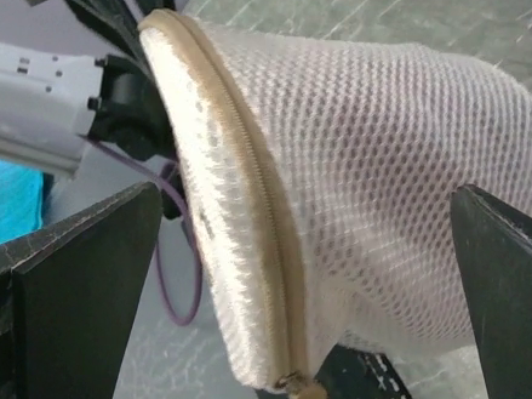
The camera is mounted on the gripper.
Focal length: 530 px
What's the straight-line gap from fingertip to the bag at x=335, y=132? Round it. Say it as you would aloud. Three centimetres
